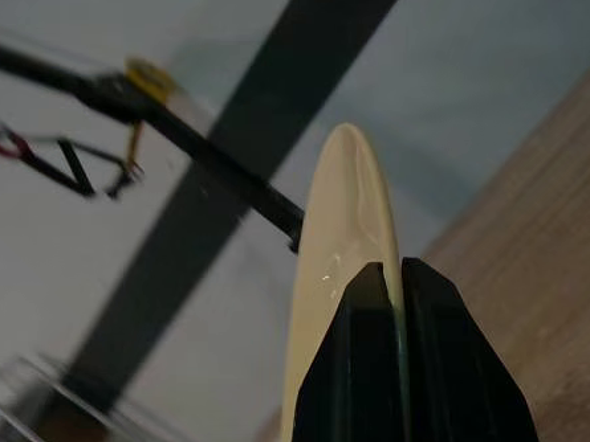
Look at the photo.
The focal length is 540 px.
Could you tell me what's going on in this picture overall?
A cream-coloured plate is held nearly edge-on by a black gripper in a dim room. Behind it are a blurry pale background crossed by a wide dark band, a black pole with a yellow piece on it, and a brown wood-look surface on the right.
which one is more distant the surface at column 357, row 245 or the surface at column 577, row 135
Reply in plain English.
Of the surface at column 357, row 245 and the surface at column 577, row 135, the camera is farther from the surface at column 577, row 135.
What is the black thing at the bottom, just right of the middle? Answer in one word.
Gripper
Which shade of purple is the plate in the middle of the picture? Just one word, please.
Cream
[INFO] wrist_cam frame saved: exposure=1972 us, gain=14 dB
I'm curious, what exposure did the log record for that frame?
The log recorded an exposure of 1972 us.
Can you tell me which is farther away, the surface at column 390, row 233 or the surface at column 344, row 226? Reply in plain English.
Of the surface at column 390, row 233 and the surface at column 344, row 226, the one sitting further away is the surface at column 344, row 226.
